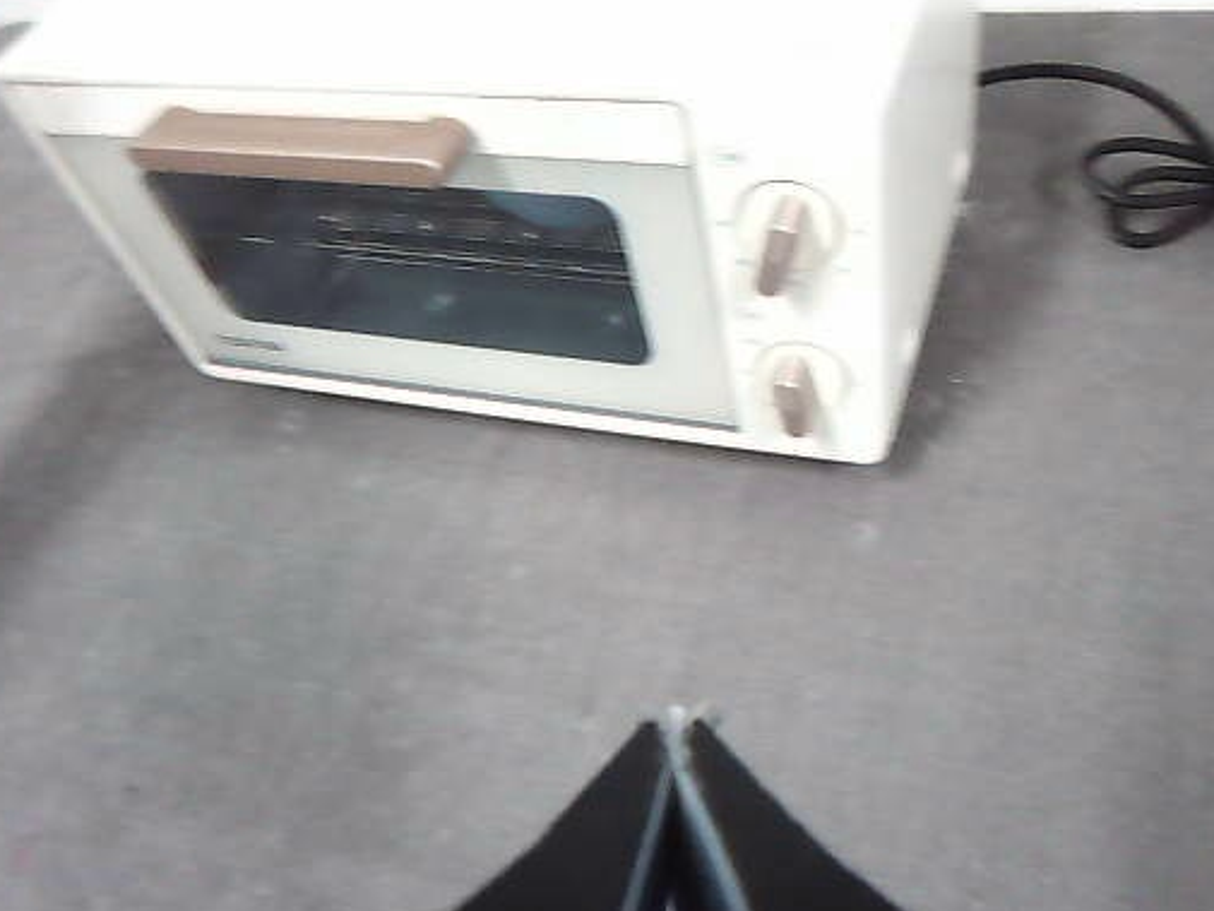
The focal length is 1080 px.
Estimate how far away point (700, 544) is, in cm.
49.4
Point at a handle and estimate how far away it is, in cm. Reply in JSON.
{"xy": [400, 155], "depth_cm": 37.5}
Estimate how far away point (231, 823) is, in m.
0.45
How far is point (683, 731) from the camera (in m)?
0.12
